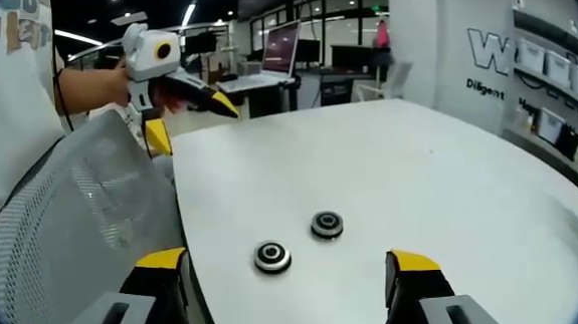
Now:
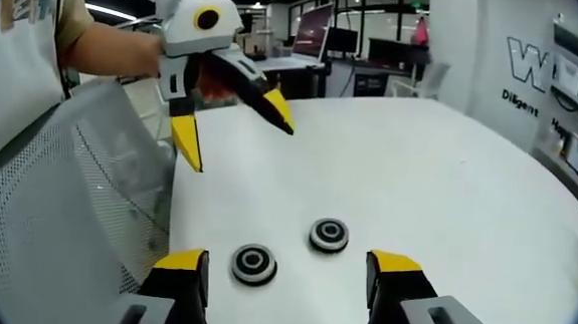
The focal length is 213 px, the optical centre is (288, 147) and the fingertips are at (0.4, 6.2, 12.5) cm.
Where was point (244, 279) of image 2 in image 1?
[266, 268]
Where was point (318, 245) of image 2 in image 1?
[319, 233]
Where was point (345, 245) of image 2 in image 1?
[341, 230]
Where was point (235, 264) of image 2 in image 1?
[257, 257]
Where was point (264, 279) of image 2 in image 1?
[283, 267]
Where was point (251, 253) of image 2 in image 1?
[269, 247]
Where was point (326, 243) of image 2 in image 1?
[325, 230]
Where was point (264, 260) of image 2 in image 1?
[281, 251]
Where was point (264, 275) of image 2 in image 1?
[282, 263]
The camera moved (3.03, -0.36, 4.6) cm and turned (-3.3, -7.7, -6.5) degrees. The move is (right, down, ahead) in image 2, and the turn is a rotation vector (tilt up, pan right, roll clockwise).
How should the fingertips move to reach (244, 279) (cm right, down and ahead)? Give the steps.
Match in image 1: (266, 268)
Lens distortion: large, but it has little effect on this depth
Corrected for the turn = (266, 268) rotated by (3.3, 7.7, 6.5) degrees = (283, 250)
Parallax in x = 283 - 244 = 39 px
Pixels from centre = 283 - 288 = -5 px
Depth = (focal length · move right - pixels from centre · move ahead) / parallax = (213 · 3.03 - (-5) · 4.6) / 39 = (645.39 - (-23)) / 39 = 668.39 / 39 = 17.1 cm
Right of the camera ≈ -4.1 cm
Down from the camera ≈ 12.6 cm
From the fingertips = (right, down, depth) - fingertips = (-4.1, 12.6, 17.1) - (0.4, 6.2, 12.5) = (-4.5, 6.4, 4.6) cm
Is that point where the fingertips would close? no
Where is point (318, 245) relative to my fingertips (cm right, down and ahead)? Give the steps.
Match in image 1: (319, 233)
Lens distortion: small
Corrected for the turn = (319, 233) rotated by (3.3, 7.7, 6.5) degrees = (338, 226)
Parallax in x = 338 - 318 = 20 px
Pixels from centre = 338 - 288 = 50 px
Depth = (focal length · move right - pixels from centre · move ahead) / parallax = (213 · 3.03 - 50 · 4.6) / 20 = (645.39 - 230) / 20 = 415.39 / 20 = 20.8 cm
Right of the camera ≈ 3.2 cm
Down from the camera ≈ 10.5 cm
From the fingertips = (right, down, depth) - fingertips = (3.2, 10.5, 20.8) - (0.4, 6.2, 12.5) = (2.8, 4.3, 8.3) cm
Is that point where the fingertips would close? no
